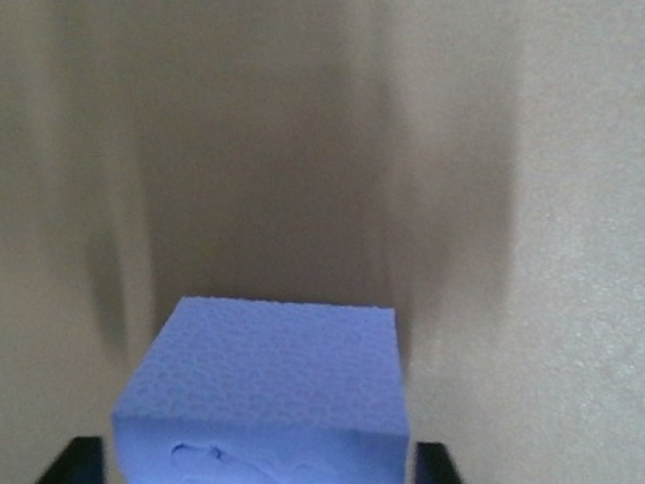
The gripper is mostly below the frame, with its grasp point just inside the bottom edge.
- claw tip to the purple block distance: 5.4 cm.
